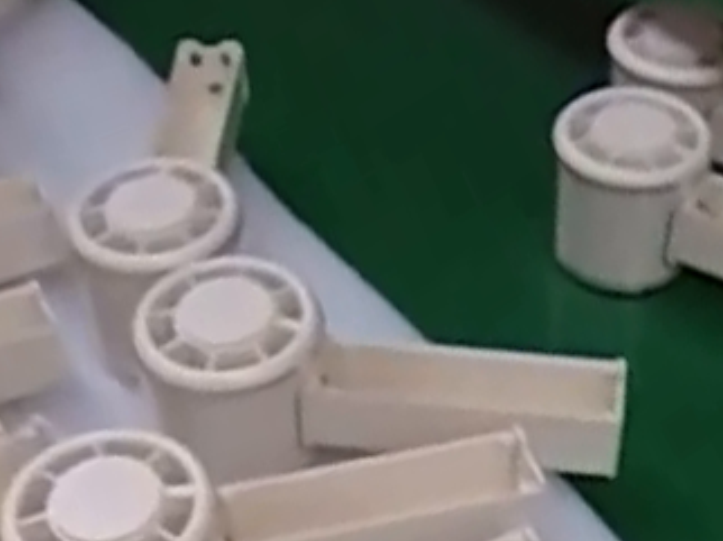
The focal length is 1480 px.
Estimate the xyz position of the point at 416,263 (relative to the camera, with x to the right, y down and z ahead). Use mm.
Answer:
(59, -7, 1567)

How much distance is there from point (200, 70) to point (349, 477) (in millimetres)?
215

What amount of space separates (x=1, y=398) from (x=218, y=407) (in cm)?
9.4

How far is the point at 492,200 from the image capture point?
1.589m

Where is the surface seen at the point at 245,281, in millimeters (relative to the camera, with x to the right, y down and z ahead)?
(-36, 4, 468)

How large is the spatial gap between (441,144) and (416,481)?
3.473ft

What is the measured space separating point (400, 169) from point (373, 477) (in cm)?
104.2

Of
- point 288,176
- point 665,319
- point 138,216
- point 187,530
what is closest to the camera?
point 187,530

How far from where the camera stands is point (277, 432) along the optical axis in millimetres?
463

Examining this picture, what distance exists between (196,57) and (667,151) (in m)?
0.193

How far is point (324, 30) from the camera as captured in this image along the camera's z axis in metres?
1.165

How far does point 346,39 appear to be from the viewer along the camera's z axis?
3.989 ft

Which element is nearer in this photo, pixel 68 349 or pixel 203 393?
pixel 203 393

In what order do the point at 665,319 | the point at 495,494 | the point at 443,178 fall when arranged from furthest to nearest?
the point at 443,178
the point at 665,319
the point at 495,494

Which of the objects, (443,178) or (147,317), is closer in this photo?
(147,317)

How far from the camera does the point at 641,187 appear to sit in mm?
524

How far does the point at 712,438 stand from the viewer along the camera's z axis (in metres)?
0.576

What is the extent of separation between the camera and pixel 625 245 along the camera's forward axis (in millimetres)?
545

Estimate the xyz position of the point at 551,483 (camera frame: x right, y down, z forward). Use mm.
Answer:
(57, 64, 440)

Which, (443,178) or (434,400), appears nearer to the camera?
(434,400)

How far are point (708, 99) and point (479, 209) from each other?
1.003m

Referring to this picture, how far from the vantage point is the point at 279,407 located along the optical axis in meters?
0.454

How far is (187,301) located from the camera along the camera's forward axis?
0.459 m
